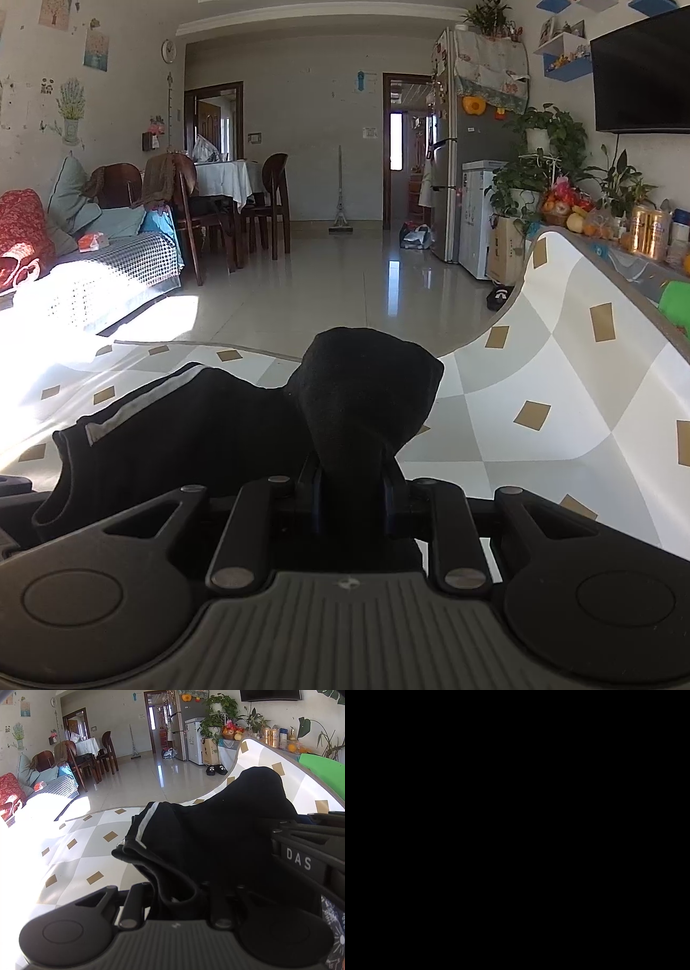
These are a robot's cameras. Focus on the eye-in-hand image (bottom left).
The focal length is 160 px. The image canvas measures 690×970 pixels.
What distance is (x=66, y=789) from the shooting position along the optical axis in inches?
59.08

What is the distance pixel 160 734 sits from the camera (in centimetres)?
386.9

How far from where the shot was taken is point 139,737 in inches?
148.77

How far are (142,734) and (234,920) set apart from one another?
483.0 centimetres

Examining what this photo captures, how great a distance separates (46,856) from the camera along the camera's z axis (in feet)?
1.619

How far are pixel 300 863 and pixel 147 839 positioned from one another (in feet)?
0.411

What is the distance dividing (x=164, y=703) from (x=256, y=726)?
3.517 m

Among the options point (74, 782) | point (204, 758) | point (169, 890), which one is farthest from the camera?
point (204, 758)

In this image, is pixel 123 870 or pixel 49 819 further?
pixel 49 819

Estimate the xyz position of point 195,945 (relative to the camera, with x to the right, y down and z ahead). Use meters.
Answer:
(0.006, 0.037, 0.046)

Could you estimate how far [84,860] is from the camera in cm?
42.9

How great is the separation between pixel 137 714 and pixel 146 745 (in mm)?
1018

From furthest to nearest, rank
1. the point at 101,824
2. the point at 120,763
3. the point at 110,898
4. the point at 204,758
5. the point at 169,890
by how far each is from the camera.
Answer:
the point at 120,763 > the point at 204,758 > the point at 101,824 > the point at 169,890 > the point at 110,898

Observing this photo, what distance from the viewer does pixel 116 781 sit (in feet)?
7.114

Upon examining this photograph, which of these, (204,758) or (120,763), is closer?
(204,758)

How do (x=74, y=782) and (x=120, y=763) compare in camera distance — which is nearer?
(x=74, y=782)

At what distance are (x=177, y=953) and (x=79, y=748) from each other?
8.913ft

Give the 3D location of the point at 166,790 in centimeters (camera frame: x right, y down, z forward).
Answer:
(-9.8, -48.4, 159.2)

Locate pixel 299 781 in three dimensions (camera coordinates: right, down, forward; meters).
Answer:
(0.358, -0.168, 0.346)

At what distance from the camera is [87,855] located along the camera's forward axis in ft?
1.477

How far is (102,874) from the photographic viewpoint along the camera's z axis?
37.3cm

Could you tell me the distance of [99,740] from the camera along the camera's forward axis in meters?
2.153

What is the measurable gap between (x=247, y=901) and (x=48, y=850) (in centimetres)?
73.8
